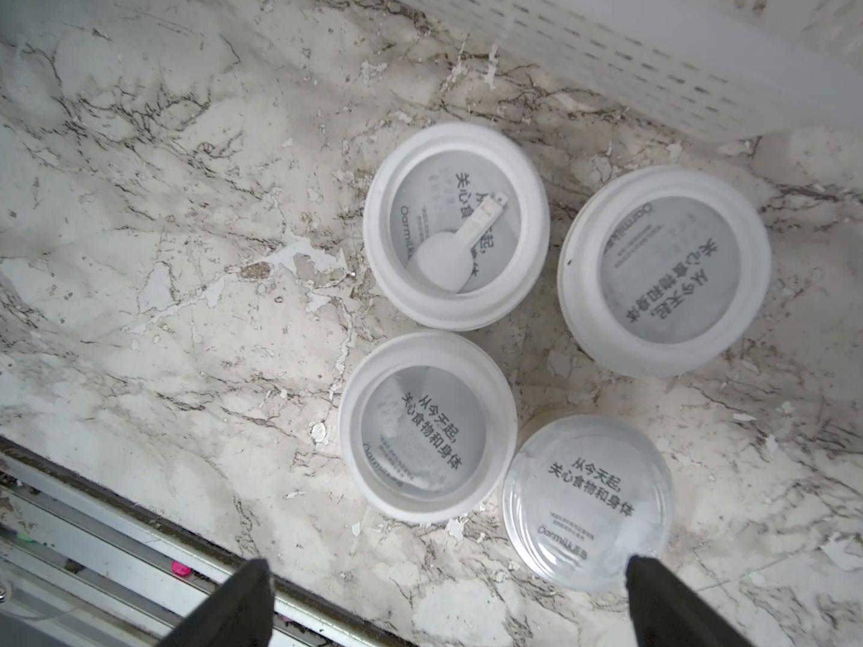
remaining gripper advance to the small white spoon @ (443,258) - 8.8 centimetres
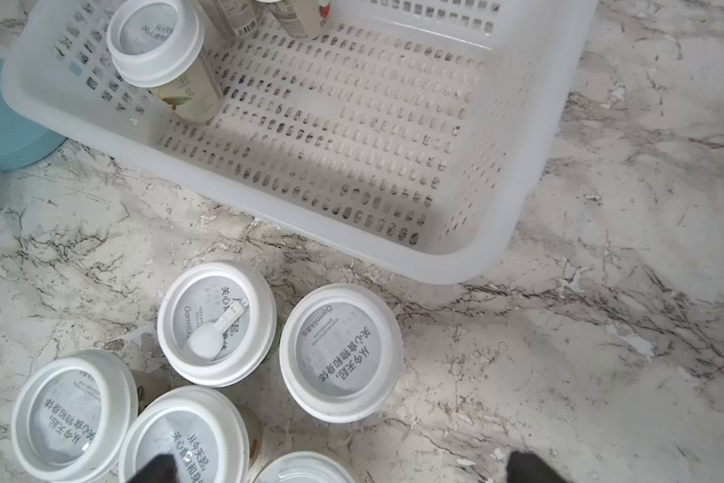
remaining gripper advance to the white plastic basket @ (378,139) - 27.3 centimetres
